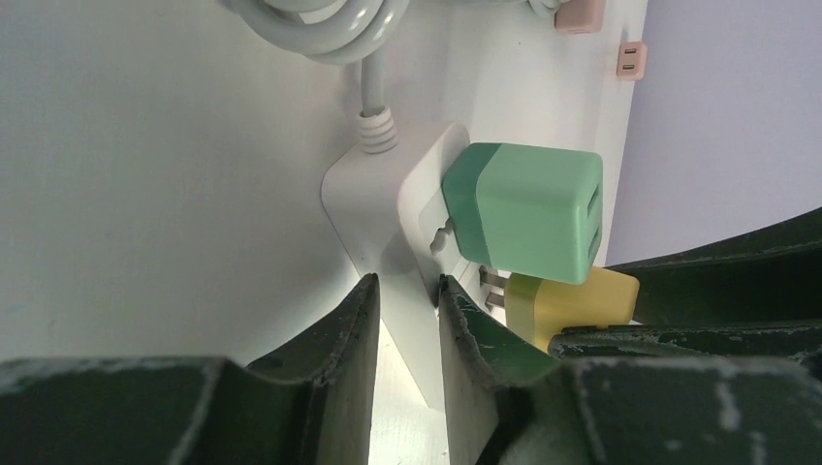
Seen from the wrist camera, is moving the white power strip located at (384, 202) toward the green adapter located at (521, 189) a move to the right or to the left? Answer: right
To place the white power strip located at (384, 202) at the yellow plug located at (549, 305), which direction across the image would it travel, left or right? Answer: right
From this view, does the green adapter located at (521, 189) appear narrower than 0.03 metres? Answer: no
is the yellow plug located at (549, 305) down or up from the green adapter located at (521, 189) in the photo? one word answer Answer: down
From what you can see on screen, is the white power strip located at (384, 202) up or down from the yellow plug located at (549, 305)? Answer: up
